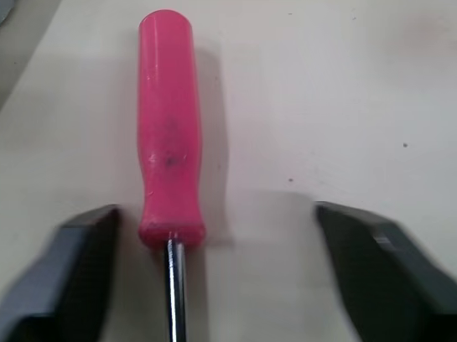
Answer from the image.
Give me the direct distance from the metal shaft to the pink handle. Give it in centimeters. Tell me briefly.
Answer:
Around 5.3 cm.
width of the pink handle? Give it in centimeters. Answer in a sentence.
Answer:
It measures about 1.9 cm.
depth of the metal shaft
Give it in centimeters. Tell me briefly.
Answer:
7.9 cm, roughly.
